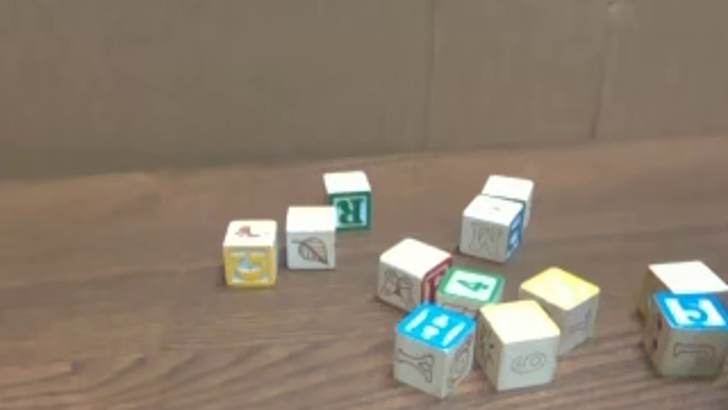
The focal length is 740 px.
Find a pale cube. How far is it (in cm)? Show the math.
Pixel: (412, 260)
Edges: (396, 306), (423, 243)
Size in pixels = sqrt((423 - 396)^2 + (306 - 243)^2) = 69 px
Real size: about 3.9 cm
Depth = focal length * real size / size in pixels = 740 * 3.9 / 69 = 41.8 cm
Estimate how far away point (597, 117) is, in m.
0.632
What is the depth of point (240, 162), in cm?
64.1
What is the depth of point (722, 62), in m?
0.615
